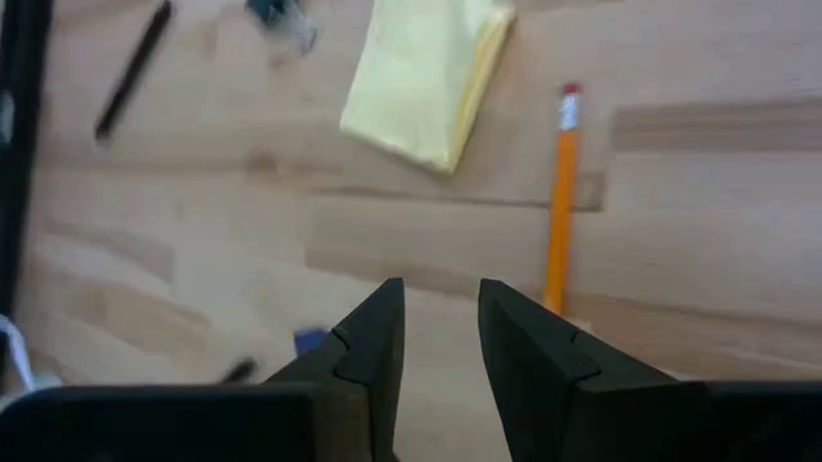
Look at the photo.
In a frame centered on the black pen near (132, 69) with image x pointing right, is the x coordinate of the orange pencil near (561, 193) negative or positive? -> positive
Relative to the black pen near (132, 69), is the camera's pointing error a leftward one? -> no
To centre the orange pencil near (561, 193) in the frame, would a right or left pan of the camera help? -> right
